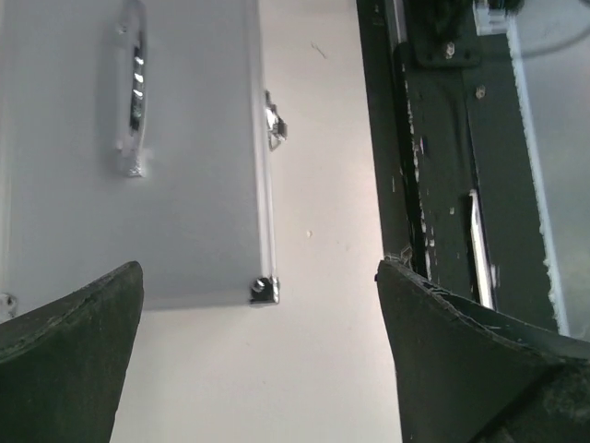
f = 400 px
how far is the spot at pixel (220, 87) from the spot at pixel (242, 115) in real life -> about 23 millimetres
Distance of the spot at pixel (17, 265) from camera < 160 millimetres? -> no
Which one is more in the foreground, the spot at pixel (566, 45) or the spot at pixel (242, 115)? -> the spot at pixel (242, 115)
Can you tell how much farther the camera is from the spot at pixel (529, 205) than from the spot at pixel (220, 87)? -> about 170 millimetres
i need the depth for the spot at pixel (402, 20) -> about 431 millimetres
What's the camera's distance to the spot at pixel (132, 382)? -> about 344 millimetres
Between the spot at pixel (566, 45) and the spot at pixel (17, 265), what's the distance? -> about 550 millimetres
